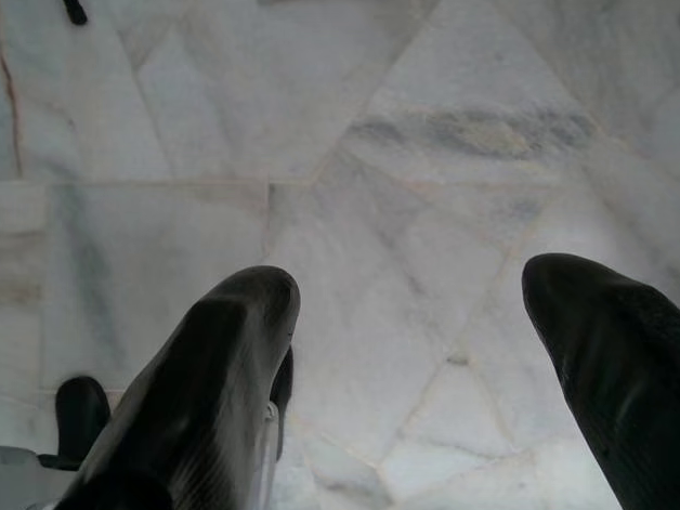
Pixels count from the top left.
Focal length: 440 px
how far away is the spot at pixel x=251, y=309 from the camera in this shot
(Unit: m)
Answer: 0.075 m
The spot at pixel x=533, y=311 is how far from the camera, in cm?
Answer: 9.8 cm
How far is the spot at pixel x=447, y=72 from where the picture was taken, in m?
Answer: 0.699 m
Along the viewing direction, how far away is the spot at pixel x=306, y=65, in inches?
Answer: 27.3 in
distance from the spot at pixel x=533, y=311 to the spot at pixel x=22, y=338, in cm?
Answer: 77.2 cm
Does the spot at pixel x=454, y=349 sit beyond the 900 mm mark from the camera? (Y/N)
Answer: N
